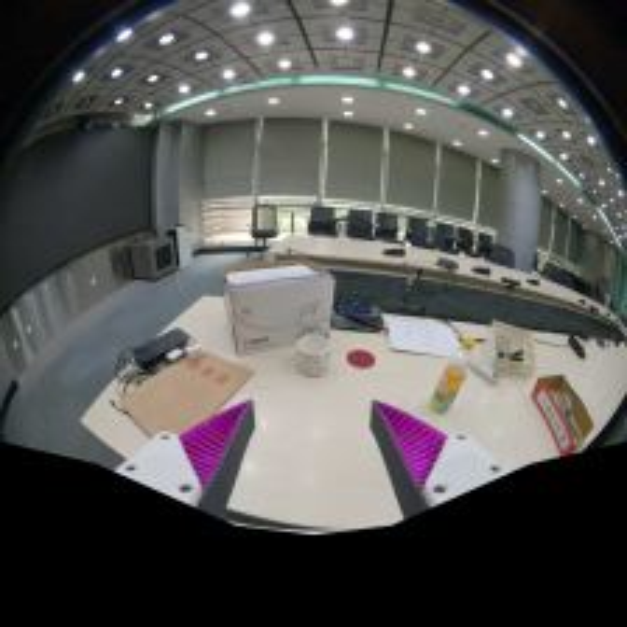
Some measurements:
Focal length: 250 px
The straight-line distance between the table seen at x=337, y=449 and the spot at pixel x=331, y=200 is 5.27 metres.
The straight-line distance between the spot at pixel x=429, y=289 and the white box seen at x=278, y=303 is 1.92 metres.
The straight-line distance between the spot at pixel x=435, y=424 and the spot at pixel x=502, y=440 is 0.22 metres.
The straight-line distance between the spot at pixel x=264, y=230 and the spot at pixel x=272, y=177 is 1.30 metres.
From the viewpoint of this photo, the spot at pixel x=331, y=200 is 4.94 metres away.
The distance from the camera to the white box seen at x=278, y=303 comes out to 0.69 metres.
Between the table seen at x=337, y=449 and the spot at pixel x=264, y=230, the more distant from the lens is the spot at pixel x=264, y=230.
